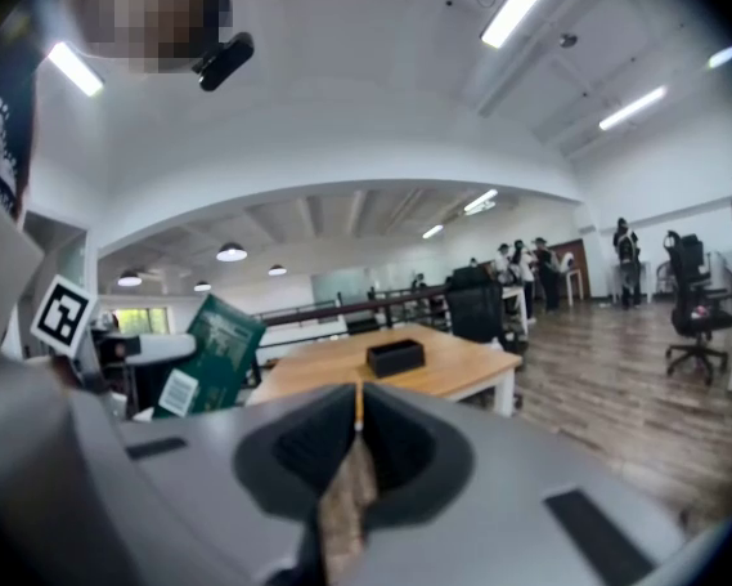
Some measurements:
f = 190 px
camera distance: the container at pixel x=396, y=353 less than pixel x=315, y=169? Yes.
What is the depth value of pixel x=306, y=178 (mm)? About 1623 millimetres.
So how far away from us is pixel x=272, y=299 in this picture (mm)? About 6849 millimetres.
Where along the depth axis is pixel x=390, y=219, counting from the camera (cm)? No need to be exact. About 658 centimetres.
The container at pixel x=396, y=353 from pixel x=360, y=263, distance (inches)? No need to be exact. About 269 inches.
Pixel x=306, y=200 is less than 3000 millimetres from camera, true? No.
